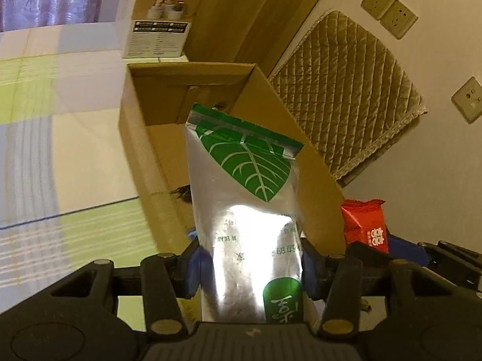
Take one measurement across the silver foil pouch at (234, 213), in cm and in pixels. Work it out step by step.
True size ≈ 5.2 cm
Edges: (194, 214), (299, 213)
Apparent size = sqrt((299 - 194)^2 + (214 - 213)^2) = 105 px
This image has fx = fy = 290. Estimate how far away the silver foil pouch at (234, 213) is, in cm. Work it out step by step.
Distance = focal length * true size / apparent size = 290 * 5.2 / 105 = 14.4 cm
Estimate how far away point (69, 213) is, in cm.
33.0
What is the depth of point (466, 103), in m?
0.571
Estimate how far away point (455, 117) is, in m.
0.604
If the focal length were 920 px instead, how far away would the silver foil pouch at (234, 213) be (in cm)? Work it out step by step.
Distance = focal length * true size / apparent size = 920 * 5.2 / 105 = 45.6 cm
